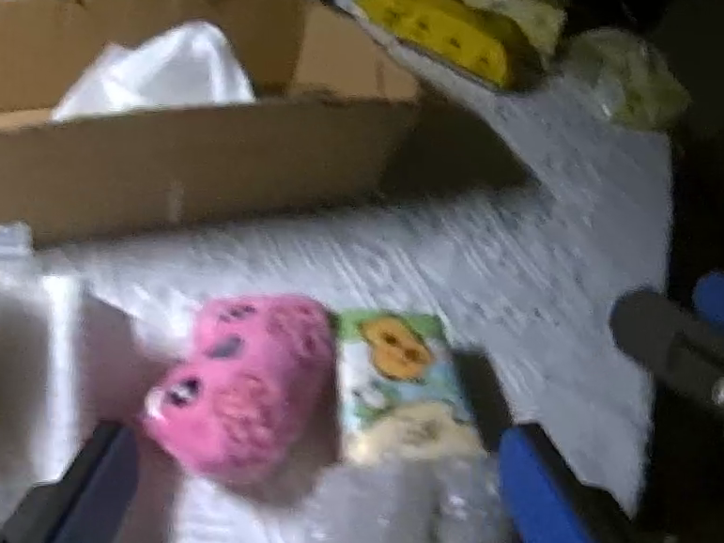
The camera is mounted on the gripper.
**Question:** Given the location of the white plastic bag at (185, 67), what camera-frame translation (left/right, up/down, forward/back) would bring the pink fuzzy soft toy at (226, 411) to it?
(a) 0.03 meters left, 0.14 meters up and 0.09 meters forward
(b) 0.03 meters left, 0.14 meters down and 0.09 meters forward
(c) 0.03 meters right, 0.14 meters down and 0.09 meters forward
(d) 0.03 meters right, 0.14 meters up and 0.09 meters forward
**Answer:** a

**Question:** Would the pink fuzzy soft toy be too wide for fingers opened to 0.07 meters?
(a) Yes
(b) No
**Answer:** b

